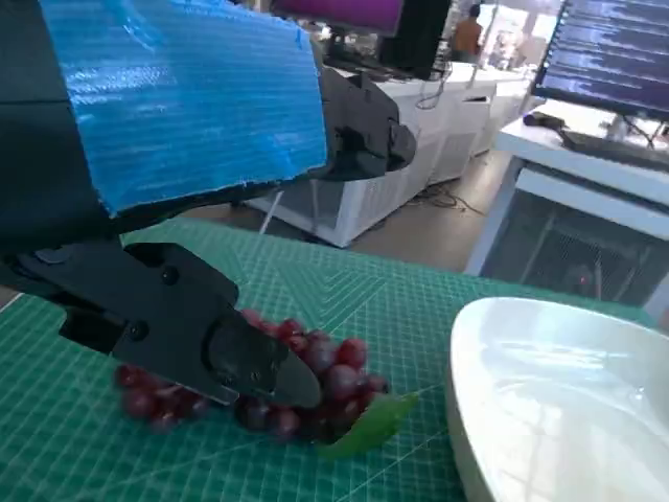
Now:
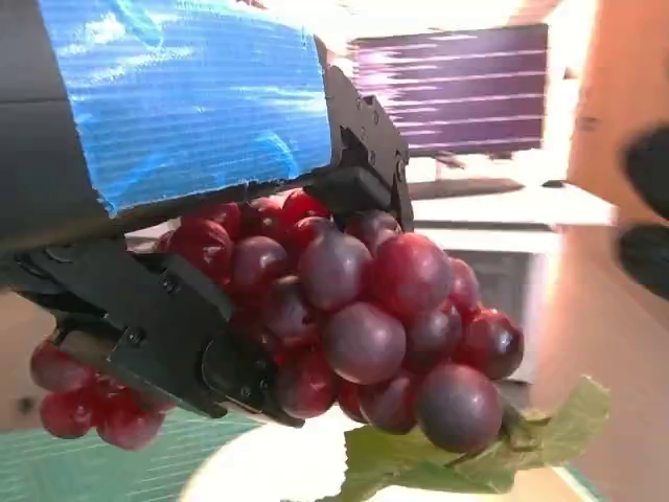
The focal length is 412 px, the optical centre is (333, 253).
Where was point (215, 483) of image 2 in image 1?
[478, 323]
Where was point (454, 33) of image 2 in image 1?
out of view
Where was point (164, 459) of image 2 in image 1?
[385, 297]
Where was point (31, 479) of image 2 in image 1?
[285, 274]
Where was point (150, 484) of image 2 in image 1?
[378, 311]
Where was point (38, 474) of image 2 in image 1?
[288, 272]
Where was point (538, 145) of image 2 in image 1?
out of view
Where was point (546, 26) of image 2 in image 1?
out of view
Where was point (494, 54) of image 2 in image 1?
out of view
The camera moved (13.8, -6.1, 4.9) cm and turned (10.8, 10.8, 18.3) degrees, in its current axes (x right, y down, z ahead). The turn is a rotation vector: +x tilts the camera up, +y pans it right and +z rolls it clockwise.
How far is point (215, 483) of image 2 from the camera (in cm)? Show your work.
In image 1: (478, 323)
Lens distortion: small
Without the rotation = (478, 323) rotated by (-10.8, -10.8, -18.3) degrees = (427, 362)
Disparity in x = 427 − 215 = 212 px
Pixels from centre = 427 − 333 = 94 px
Depth = (focal length × move right − pixels from centre × move ahead) ÷ disparity = (412 × 13.8 − 94 × 4.9) ÷ 212 = (5685.6 − 460.6) ÷ 212 = 5225 ÷ 212 = 24.6 cm
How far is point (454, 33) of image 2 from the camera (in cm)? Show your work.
In image 1: out of view, so can't triangulate
Depth by eye ≈ 120.6 cm
